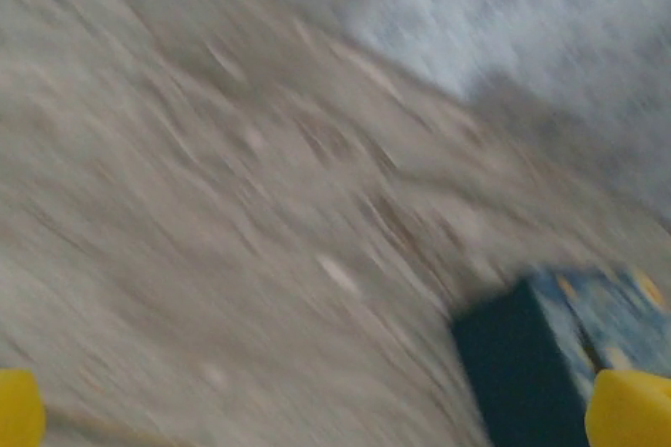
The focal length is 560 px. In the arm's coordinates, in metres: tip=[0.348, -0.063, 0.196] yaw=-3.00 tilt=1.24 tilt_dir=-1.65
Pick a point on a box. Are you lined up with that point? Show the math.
Box: pixel (569, 376)
Spot straight below the gripper: below the picture
Gap right in the picture ≈ 0.240 m
Gap up in the picture ≈ 0.099 m
Picture right, in the arm's axes = (cos(yaw), sin(yaw)) = (cos(-3.00), sin(-3.00)) = (-0.990, -0.141)
Picture up, in the arm's axes = (-sin(yaw), cos(yaw)) = (0.141, -0.990)
Move = gap right × picture right + gap up × picture up = 0.240 × (-0.990, -0.141) + 0.099 × (0.141, -0.990) = (-0.224, -0.132) m
Target = tip + move = (0.348, -0.063) + (-0.224, -0.132) = (0.124, -0.195) m
Distance to move = √((-0.224)² + (-0.132)²) = 0.260 m
Lined up (within 0.02 m)? 0.260 ≥ 0.02, so no
